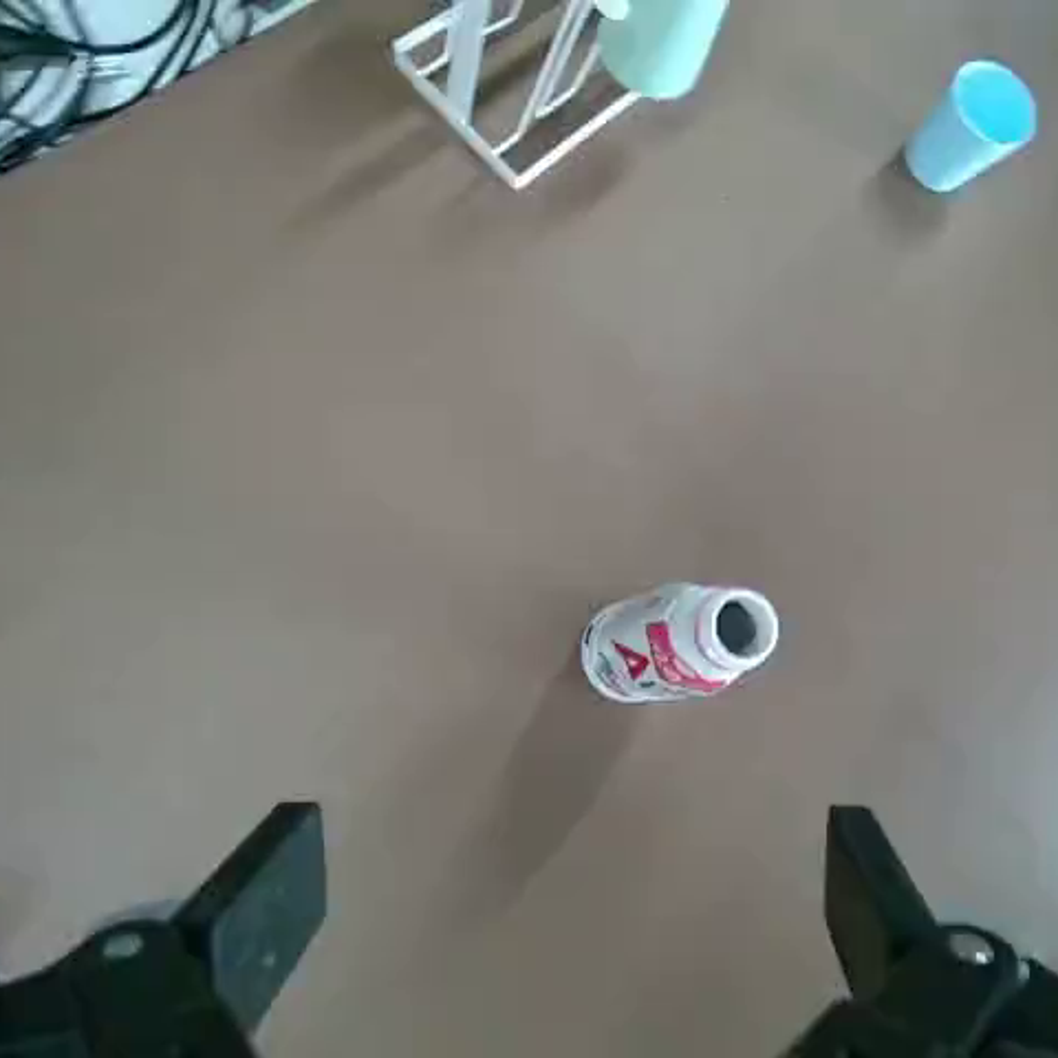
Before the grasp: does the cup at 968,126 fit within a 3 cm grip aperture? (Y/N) N.
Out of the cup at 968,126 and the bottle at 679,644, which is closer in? The bottle.
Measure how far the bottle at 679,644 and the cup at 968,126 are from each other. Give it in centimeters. 51.1 cm.
